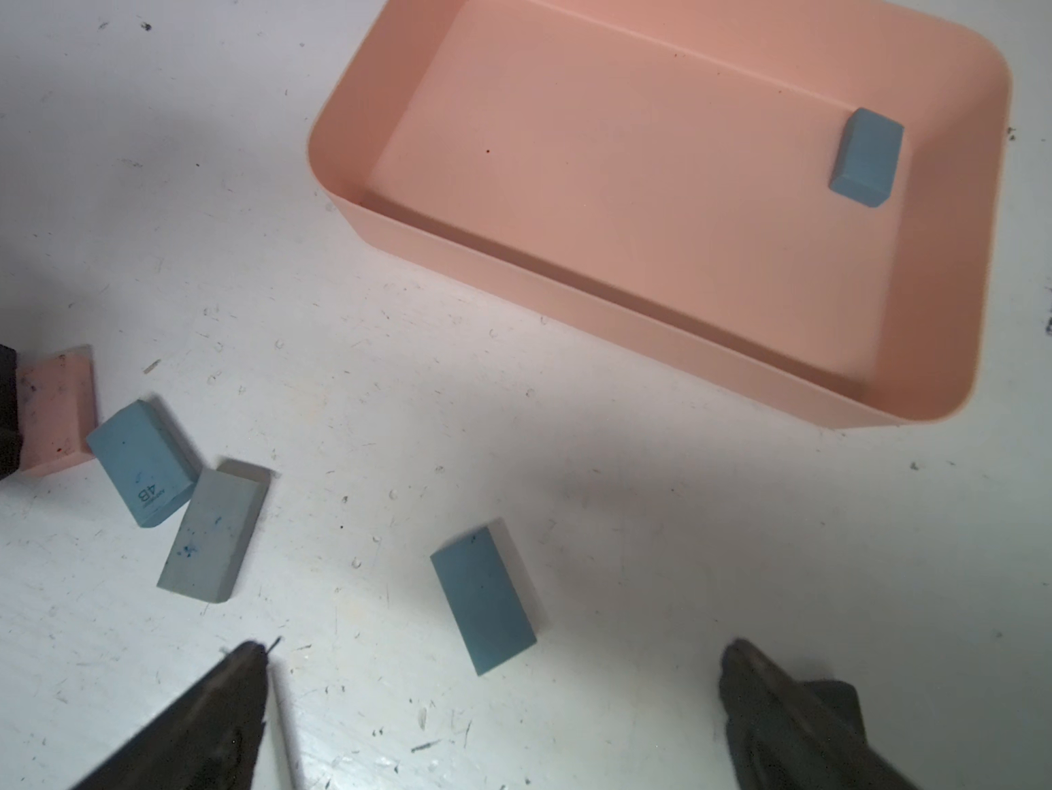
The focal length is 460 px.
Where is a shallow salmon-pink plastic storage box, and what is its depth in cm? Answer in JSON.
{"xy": [588, 154], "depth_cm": 23.4}
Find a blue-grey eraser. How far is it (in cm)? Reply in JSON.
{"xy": [216, 532], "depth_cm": 17.9}
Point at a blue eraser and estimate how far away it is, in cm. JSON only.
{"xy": [134, 447], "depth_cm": 18.6}
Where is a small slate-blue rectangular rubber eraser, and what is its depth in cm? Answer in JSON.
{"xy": [483, 600], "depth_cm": 17.4}
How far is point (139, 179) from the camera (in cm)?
23.0
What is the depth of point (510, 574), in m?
0.186
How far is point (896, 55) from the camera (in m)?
0.223
